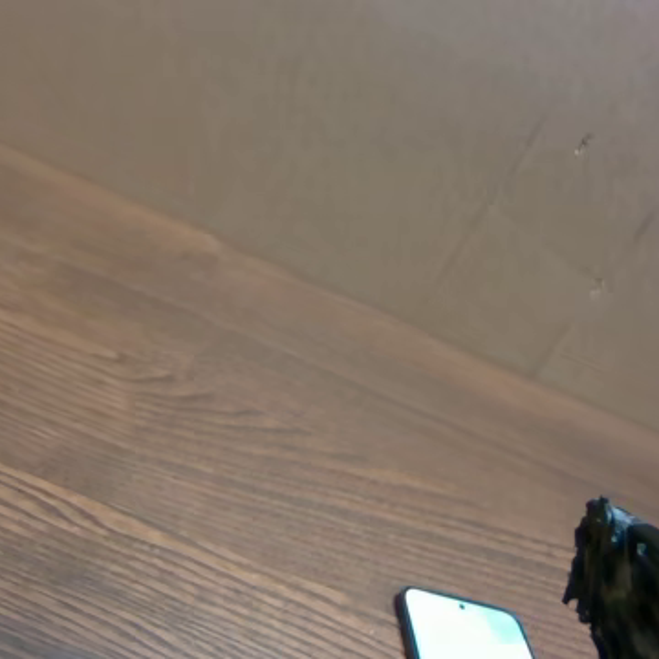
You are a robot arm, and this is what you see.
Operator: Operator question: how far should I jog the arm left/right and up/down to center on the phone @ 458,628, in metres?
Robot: 0.108m right, 0.206m down.
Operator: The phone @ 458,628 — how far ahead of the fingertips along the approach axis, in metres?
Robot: 0.140m.
